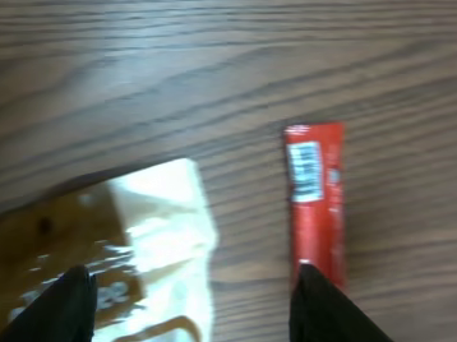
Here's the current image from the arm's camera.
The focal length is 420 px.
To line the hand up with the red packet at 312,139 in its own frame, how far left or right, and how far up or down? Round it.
0.07m to the right, 0.03m down

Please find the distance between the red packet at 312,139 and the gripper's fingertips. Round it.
0.15m

